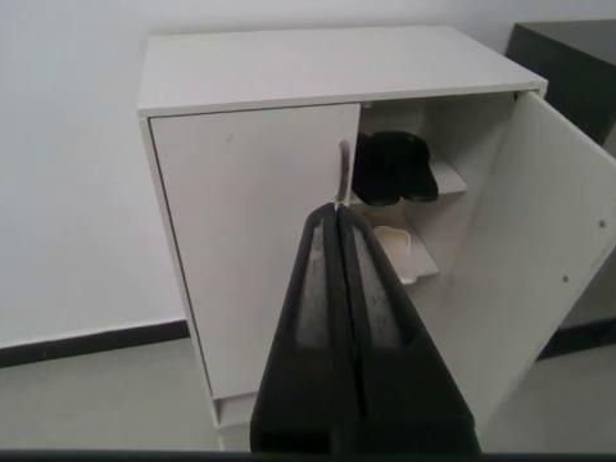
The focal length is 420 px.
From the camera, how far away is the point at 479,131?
63.5 centimetres

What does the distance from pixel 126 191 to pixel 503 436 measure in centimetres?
93.8

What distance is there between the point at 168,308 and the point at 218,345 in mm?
338

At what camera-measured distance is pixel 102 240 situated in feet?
2.62

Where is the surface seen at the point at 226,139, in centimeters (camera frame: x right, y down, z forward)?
(-8.7, -9.7, 44.5)

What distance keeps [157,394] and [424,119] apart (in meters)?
0.81

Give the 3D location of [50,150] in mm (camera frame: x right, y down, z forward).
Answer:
(-417, -130, 671)

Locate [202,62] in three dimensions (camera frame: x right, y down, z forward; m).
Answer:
(-0.128, -0.203, 0.506)

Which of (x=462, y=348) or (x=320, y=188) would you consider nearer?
(x=320, y=188)

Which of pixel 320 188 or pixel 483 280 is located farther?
pixel 483 280

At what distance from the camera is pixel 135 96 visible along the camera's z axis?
648mm

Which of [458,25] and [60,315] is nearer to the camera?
[458,25]

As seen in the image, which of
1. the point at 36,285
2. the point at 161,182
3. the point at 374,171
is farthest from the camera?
the point at 36,285

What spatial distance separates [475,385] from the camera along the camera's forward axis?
0.75 metres

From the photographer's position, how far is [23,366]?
94.5cm

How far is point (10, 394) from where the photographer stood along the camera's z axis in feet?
2.95

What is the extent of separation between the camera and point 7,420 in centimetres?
86.5

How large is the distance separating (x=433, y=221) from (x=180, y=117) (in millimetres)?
542

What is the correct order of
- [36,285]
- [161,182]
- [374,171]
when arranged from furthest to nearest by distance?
1. [36,285]
2. [374,171]
3. [161,182]

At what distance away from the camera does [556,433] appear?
0.94m

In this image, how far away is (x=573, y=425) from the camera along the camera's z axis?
962mm

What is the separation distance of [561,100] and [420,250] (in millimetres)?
353

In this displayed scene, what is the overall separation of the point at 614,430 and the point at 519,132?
0.83m
